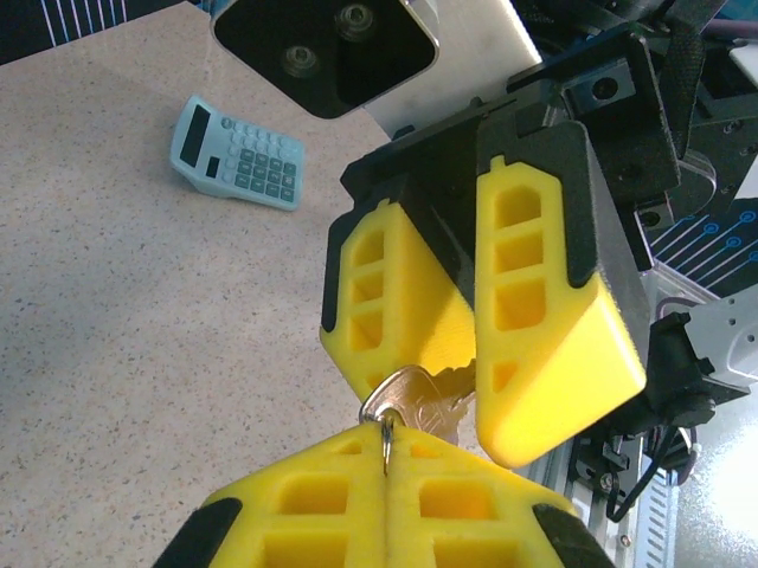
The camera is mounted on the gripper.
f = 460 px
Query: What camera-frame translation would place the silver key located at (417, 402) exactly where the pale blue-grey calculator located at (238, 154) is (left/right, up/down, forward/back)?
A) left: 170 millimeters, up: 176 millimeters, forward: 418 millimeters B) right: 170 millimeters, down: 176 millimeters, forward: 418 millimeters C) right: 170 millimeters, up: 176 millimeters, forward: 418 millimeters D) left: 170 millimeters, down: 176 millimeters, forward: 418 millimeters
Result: A
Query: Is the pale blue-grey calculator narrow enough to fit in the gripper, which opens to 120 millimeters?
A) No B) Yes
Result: A
